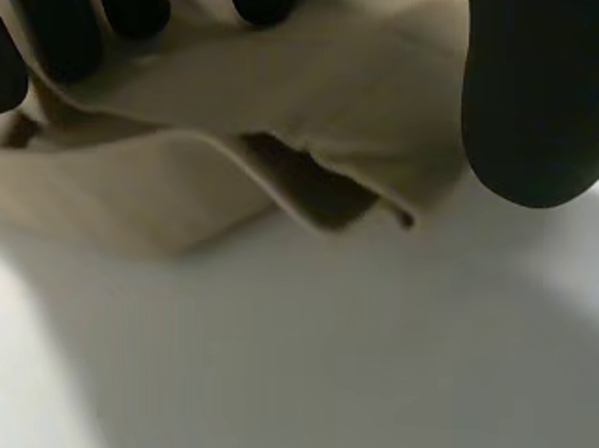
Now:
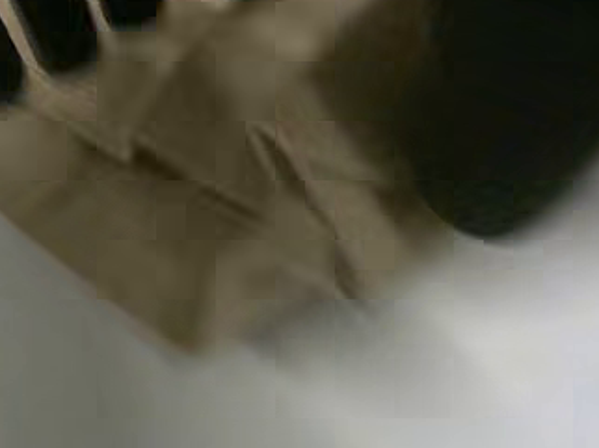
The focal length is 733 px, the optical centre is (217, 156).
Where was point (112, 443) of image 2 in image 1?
out of view
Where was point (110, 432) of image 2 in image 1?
out of view
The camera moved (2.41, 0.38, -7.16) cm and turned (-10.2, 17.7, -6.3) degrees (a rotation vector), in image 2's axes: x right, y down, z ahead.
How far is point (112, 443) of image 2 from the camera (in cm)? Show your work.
Match in image 1: out of view, so can't triangulate
Depth: about 16.0 cm
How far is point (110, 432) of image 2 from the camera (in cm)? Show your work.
Match in image 1: out of view, so can't triangulate
Depth: about 16.2 cm
